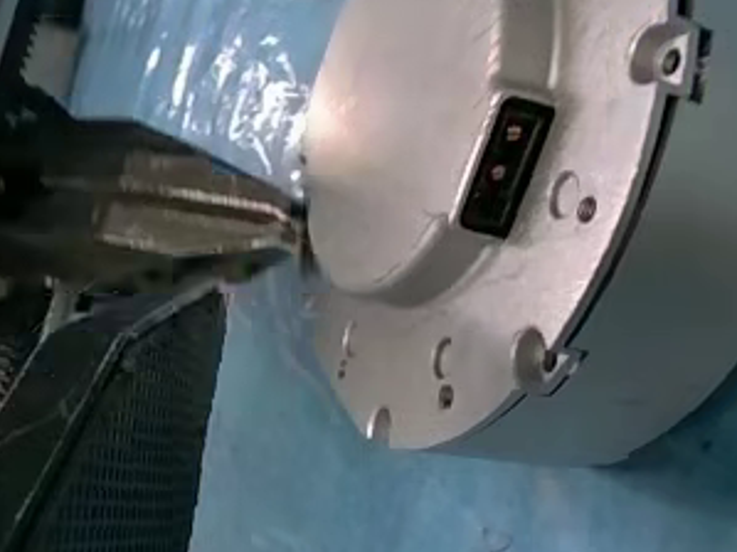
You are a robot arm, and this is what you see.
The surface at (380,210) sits 130 millimetres from the camera.
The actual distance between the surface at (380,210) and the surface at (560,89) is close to 32 millimetres.
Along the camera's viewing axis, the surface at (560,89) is 109 millimetres out.
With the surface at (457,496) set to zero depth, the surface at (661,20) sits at -78 millimetres.
